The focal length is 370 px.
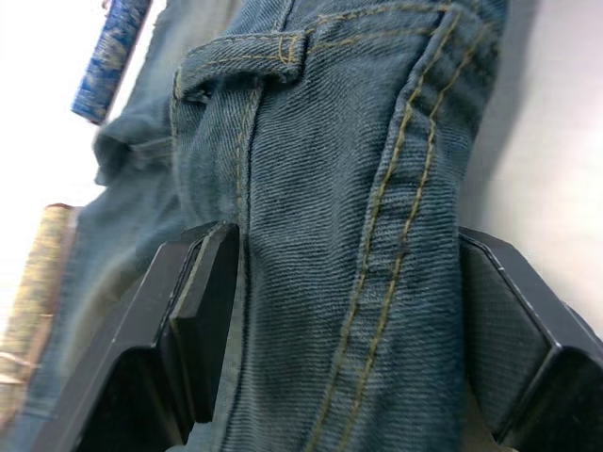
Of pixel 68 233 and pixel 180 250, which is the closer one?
pixel 180 250

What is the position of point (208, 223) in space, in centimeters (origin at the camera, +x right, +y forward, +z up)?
(-2.3, 9.5, 0.0)

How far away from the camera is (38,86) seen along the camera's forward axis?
48.2cm

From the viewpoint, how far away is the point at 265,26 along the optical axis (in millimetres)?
126

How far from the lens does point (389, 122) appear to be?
0.077m

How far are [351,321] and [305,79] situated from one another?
62mm

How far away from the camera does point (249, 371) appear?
9.8 cm

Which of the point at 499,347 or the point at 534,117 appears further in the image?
the point at 534,117

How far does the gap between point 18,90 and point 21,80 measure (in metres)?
0.015

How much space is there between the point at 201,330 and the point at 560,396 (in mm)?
58

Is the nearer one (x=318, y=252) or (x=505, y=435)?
(x=505, y=435)

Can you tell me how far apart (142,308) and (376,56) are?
7.1 centimetres

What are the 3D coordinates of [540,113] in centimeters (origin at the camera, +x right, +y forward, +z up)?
(5.9, 8.9, 2.7)

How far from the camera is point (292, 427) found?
0.084 m

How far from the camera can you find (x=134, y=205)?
22.1cm

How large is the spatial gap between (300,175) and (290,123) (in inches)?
0.58

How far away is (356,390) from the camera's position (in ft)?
0.231

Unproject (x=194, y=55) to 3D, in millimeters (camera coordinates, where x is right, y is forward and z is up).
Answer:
(-32, 116, 53)

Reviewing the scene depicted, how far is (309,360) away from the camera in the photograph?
3.22 inches

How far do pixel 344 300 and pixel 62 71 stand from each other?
0.585 metres

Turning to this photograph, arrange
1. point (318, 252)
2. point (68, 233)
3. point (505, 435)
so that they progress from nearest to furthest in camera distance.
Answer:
point (505, 435)
point (318, 252)
point (68, 233)

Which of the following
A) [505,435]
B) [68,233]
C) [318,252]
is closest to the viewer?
[505,435]

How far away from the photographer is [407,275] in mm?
71
